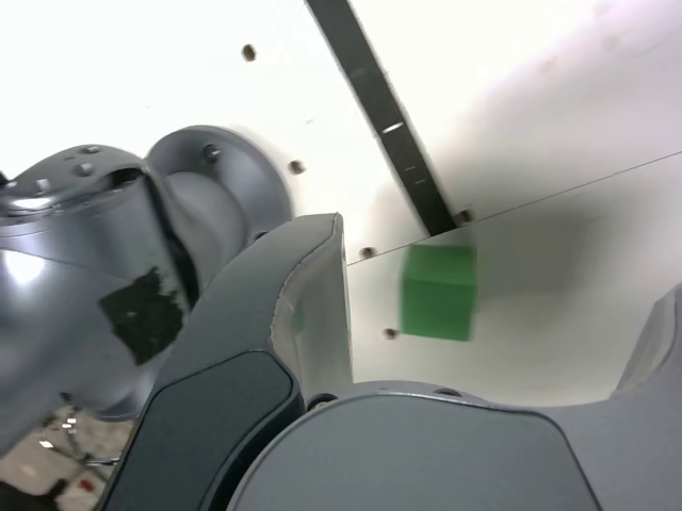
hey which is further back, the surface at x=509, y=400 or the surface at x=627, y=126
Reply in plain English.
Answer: Of the surface at x=509, y=400 and the surface at x=627, y=126, the one with the larger depth is the surface at x=509, y=400.
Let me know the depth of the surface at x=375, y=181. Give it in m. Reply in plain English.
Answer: The surface at x=375, y=181 has a depth from the camera of 0.243 metres.
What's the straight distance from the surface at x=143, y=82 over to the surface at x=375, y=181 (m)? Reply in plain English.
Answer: The direct distance between the surface at x=143, y=82 and the surface at x=375, y=181 works out to 0.153 metres.
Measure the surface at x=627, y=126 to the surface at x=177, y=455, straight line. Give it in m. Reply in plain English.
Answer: The surface at x=627, y=126 and the surface at x=177, y=455 are 0.228 metres apart.
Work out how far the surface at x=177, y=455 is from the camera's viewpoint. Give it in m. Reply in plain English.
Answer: Judging by eye, the surface at x=177, y=455 is 0.060 metres from the camera.
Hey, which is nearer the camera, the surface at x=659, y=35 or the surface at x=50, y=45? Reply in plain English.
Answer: In the depth comparison of the surface at x=659, y=35 and the surface at x=50, y=45, the closer one is the surface at x=659, y=35.
